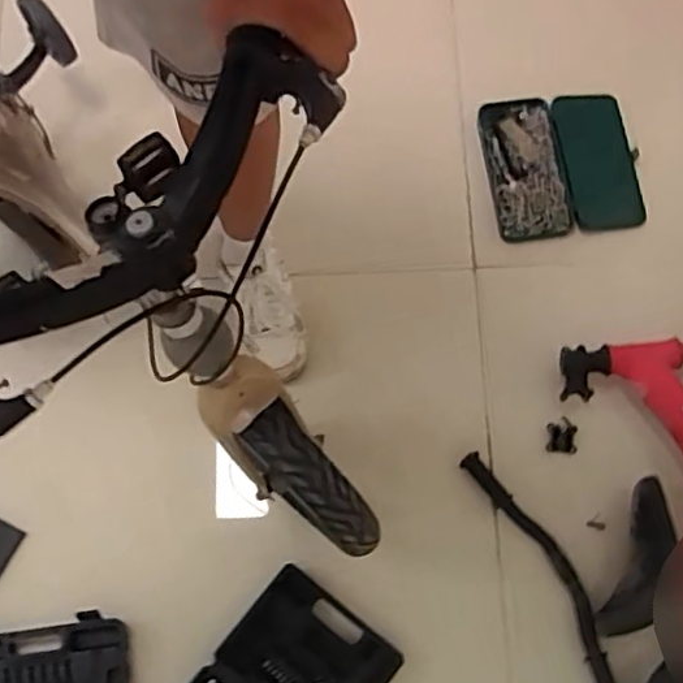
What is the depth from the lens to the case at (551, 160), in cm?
120.2
